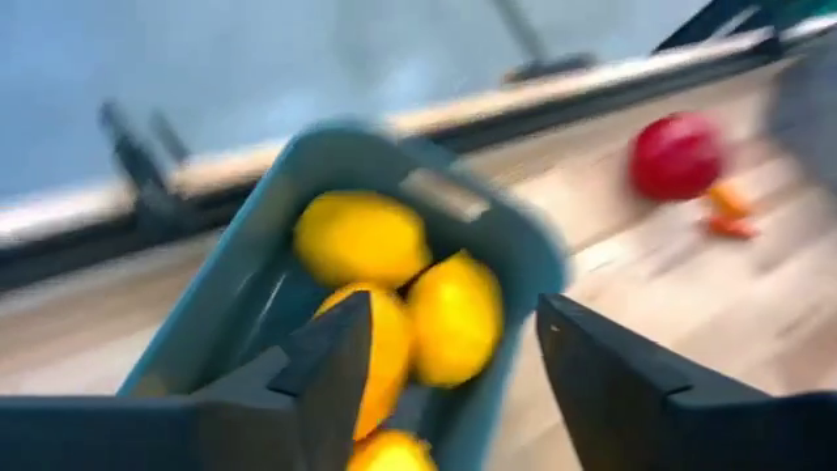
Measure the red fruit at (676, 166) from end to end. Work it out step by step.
Real size ~ 6.5 cm
Edges: (676, 113), (676, 199)
Size in the image = 199 - 113 = 86 px
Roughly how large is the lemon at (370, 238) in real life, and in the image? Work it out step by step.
Real size ~ 6.7 cm
Edges: (294, 236), (423, 241)
Size in the image = sqrt((423 - 294)**2 + (241 - 236)**2) = 129 px
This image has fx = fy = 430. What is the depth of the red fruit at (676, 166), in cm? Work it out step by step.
Distance = focal length * real size / size in the image = 430 * 6.5 / 86 = 32.5 cm
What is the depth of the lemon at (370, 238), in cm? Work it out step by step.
Distance = focal length * real size / size in the image = 430 * 6.7 / 129 = 22.3 cm
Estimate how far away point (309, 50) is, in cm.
130.7
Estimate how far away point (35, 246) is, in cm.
19.4
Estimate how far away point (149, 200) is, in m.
0.20
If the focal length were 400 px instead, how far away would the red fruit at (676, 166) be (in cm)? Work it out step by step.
Distance = focal length * real size / size in the image = 400 * 6.5 / 86 = 30.2 cm
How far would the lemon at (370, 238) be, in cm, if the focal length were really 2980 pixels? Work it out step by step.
Distance = focal length * real size / size in the image = 2980 * 6.7 / 129 = 154.8 cm
